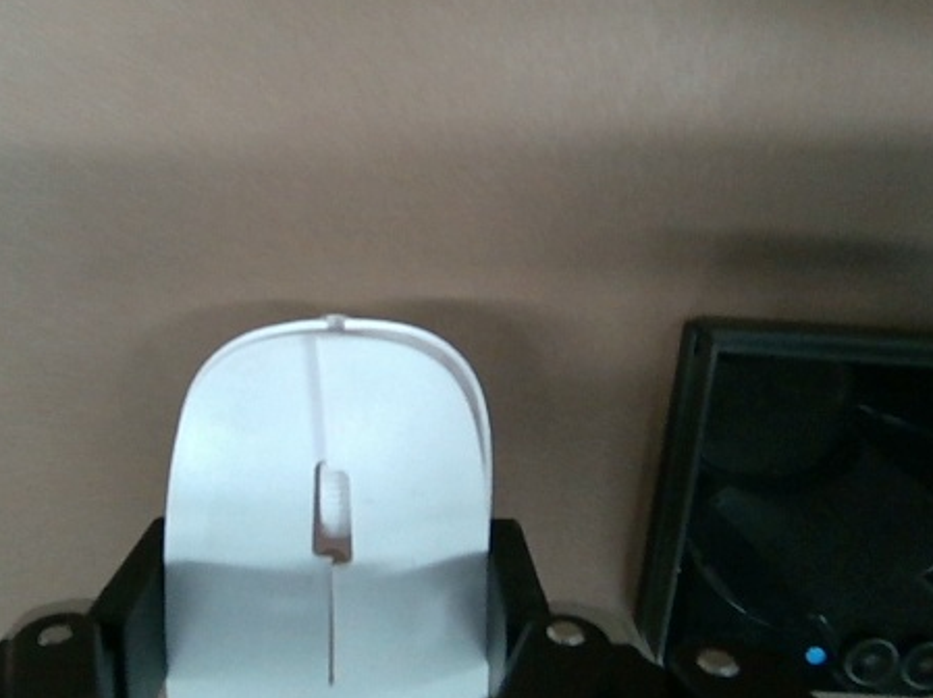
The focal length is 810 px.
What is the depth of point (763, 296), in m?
0.18
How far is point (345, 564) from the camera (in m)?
0.14
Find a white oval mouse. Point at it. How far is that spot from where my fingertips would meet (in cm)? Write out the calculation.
Where the fingertips would meet: pixel (334, 587), depth ≈ 16.4 cm
White oval mouse: pixel (333, 462), depth ≈ 13.7 cm
Ahead = object depth - fingertip depth = 13.7 - 16.4 = -2.7 cm
Right of the fingertips ≈ 0.2 cm
Down from the fingertips ≈ -3.2 cm
Total distance = sqrt(ahead^2 + right^2 + down^2) = sqrt((-2.7)^2 + 0.2^2 + (-3.2)^2) = 4.2 cm
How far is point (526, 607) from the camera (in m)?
0.12
